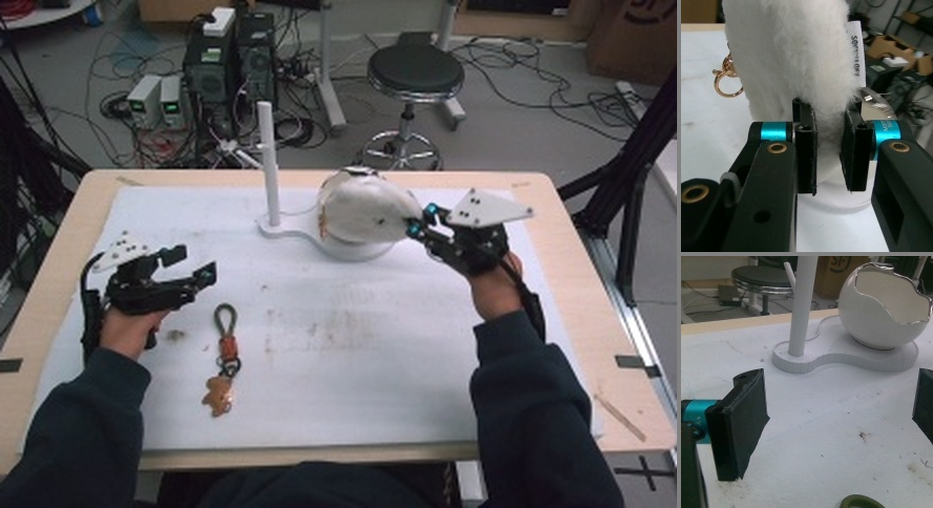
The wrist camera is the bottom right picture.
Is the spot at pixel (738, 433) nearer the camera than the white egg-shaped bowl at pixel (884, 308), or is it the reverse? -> the spot at pixel (738, 433)
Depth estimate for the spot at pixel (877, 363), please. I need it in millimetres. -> roughly 312 millimetres
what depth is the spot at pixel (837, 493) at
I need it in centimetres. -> roughly 17 centimetres
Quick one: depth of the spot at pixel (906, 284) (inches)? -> roughly 14 inches
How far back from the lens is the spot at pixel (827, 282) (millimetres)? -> roughly 2575 millimetres
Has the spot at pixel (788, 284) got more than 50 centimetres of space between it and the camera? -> yes
